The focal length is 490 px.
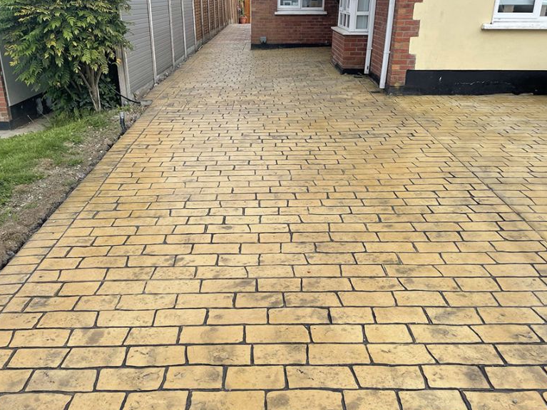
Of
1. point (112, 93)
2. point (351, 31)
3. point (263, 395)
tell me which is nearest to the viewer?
point (263, 395)

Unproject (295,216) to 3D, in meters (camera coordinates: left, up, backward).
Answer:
(-0.20, -0.10, -4.33)

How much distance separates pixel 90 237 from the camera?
3.99m

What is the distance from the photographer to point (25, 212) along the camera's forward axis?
448 centimetres

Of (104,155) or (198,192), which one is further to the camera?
(104,155)

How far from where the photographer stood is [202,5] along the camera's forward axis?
747 inches

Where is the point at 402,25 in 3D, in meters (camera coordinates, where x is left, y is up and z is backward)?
(-2.25, 3.13, -8.49)

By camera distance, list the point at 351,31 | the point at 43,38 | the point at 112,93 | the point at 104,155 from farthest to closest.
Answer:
the point at 351,31 → the point at 112,93 → the point at 43,38 → the point at 104,155

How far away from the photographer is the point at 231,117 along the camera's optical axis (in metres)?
7.62

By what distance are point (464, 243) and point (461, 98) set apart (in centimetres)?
561

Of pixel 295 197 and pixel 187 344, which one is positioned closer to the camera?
pixel 187 344

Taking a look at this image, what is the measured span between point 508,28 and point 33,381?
8909 mm

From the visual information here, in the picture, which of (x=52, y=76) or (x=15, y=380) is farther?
(x=52, y=76)

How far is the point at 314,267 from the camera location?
139 inches

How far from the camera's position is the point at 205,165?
18.2 feet

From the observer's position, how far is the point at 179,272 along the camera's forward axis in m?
3.46

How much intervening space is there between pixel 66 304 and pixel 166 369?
0.95 meters

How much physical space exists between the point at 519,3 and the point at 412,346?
7980mm

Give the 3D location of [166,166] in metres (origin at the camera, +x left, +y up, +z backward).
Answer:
(1.23, 0.44, -5.54)

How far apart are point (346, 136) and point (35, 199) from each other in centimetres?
394

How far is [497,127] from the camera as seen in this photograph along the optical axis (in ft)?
23.1

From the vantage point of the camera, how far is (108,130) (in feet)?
23.4

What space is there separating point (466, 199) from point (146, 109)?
5595 mm
